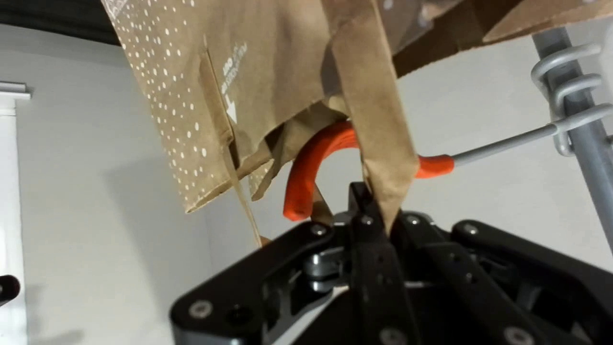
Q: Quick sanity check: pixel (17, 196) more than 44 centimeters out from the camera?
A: yes
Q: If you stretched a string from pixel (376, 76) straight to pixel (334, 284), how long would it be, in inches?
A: 2.9 inches
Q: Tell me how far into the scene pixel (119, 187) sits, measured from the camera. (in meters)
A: 1.181 meters
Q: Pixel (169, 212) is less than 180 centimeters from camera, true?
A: yes
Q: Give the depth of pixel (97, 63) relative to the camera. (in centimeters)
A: 122.5 centimeters
